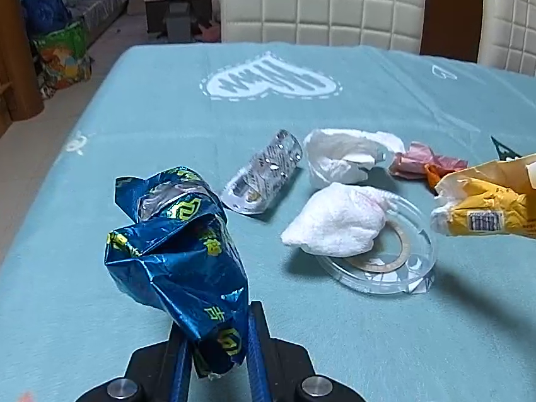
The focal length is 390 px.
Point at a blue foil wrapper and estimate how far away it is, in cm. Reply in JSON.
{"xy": [178, 261], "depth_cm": 9.8}
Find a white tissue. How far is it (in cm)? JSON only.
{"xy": [338, 221], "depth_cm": 21.8}
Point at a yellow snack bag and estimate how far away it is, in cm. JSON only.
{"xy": [518, 195], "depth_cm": 14.1}
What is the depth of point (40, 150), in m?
1.798
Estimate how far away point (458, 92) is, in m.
0.442
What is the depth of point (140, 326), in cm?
20.2
